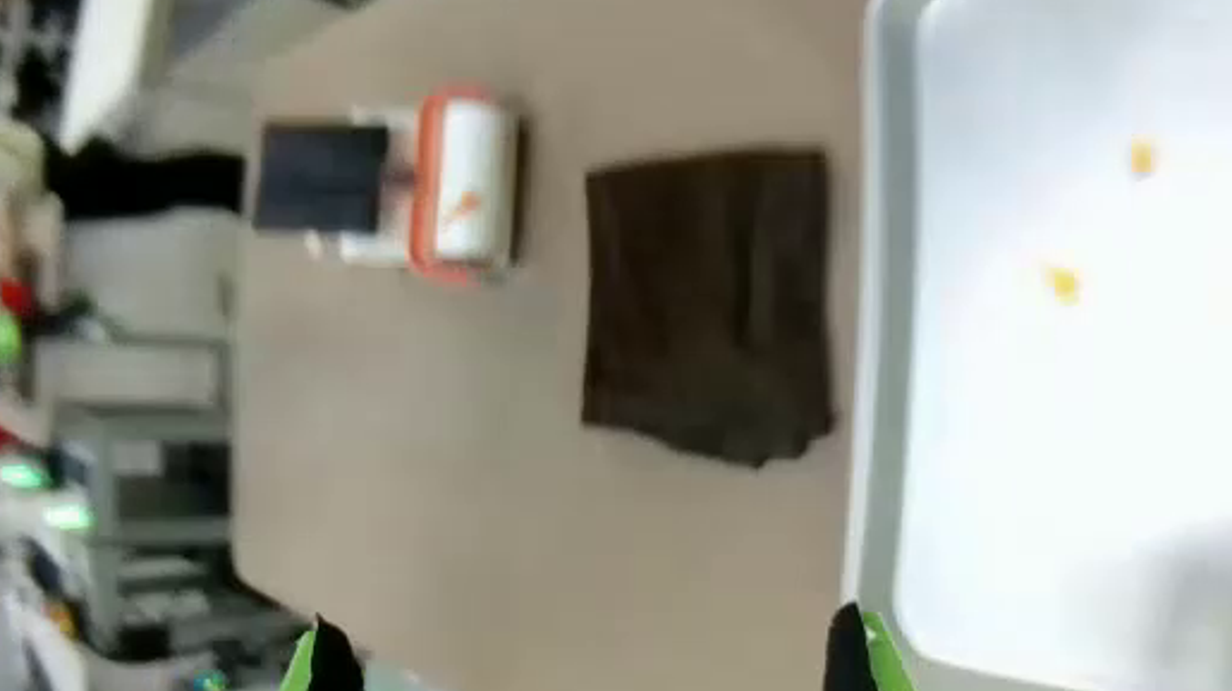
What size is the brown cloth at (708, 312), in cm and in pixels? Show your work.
Real size ≈ 16.4 cm
Opposite edges: (708, 156), (708, 455)
Size in pixels = 455 - 156 = 299 px
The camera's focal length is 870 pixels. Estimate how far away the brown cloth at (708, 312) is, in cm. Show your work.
Distance = focal length * real size / size in pixels = 870 * 16.4 / 299 = 47.7 cm
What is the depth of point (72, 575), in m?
1.966
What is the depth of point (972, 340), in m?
0.363
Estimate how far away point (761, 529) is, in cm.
44.5
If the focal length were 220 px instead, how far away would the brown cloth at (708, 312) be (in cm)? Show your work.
Distance = focal length * real size / size in pixels = 220 * 16.4 / 299 = 12.1 cm
